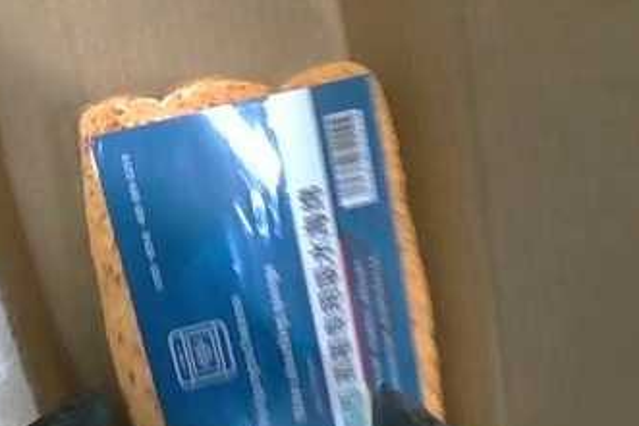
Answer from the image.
- Once the photo is flipped top to bottom, which side of the frame holds the paper box seen at (576, 130), left or right? Format: JSON
- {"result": "right"}
- If this image were displayed normally, would the part of the paper box seen at (576, 130) show up on the right or left half? Format: JSON
- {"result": "right"}
